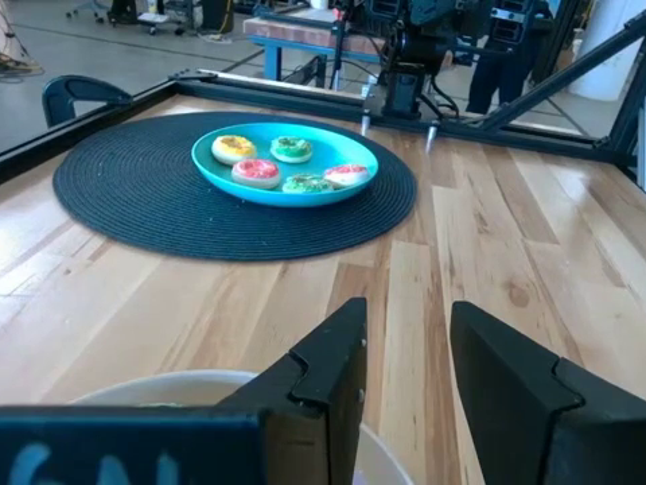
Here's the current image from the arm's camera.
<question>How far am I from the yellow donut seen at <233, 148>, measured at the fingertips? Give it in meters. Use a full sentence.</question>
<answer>The yellow donut seen at <233, 148> sits 0.444 meters from the gripper's fingertips.</answer>
